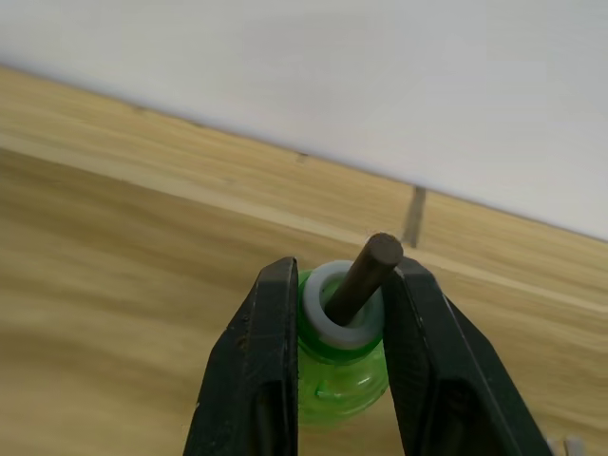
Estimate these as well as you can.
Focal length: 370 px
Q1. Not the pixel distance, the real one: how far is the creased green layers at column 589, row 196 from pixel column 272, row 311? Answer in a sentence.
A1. I'd need a view that shows the creased green layers, and this one doesn't.

